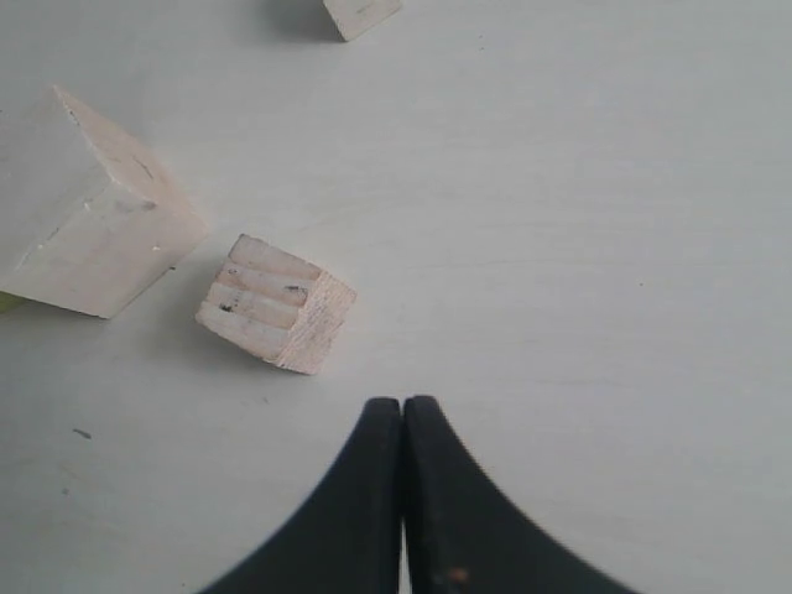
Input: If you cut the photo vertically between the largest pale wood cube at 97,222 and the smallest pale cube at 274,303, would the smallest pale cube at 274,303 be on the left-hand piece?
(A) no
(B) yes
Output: (A)
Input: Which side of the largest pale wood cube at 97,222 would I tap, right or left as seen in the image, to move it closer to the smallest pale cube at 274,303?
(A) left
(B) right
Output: (A)
